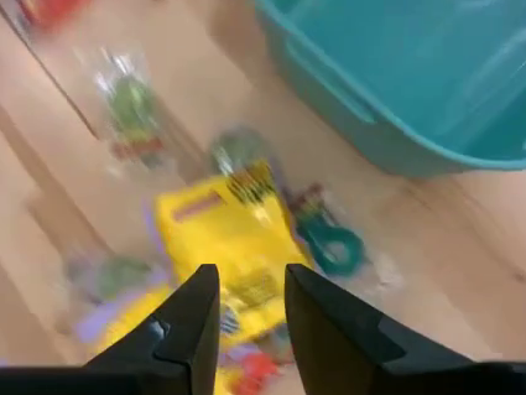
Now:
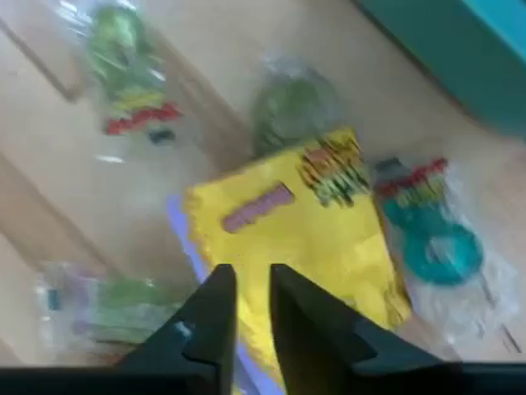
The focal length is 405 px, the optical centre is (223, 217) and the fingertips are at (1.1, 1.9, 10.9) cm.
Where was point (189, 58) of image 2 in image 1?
[176, 114]
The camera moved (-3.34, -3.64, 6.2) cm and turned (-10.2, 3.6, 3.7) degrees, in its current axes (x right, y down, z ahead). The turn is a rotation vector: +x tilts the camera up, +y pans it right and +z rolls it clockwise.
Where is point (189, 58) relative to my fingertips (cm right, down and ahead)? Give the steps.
In image 1: (176, 114)
Lens distortion: small
Corrected for the turn = (176, 114) rotated by (10.2, -3.6, -3.7) degrees = (137, 36)
Disparity in x = 137 - 189 = -52 px
Pixels from centre = 137 - 223 = -86 px
Depth = (focal length × move right - pixels from centre × move ahead) / disparity = (405 × (-3.34) - (-86) × 6.2) / (-52) = (-1352.7 - (-533.2)) / (-52) = -819.5 / (-52) = 15.8 cm
Right of the camera = (x - centre x) × depth / focal length = (189 - 223) × 15.8 / 405 = -1.3 cm
Down from the camera = (y - centre y) × depth / focal length = (58 - 217) × 15.8 / 405 = -6.2 cm
Offset = (right, down, depth) - fingertips = (-1.3, -6.2, 15.8) - (1.1, 1.9, 10.9) = (-2.4, -8.1, 4.9) cm
Is that point where the fingertips would close? no
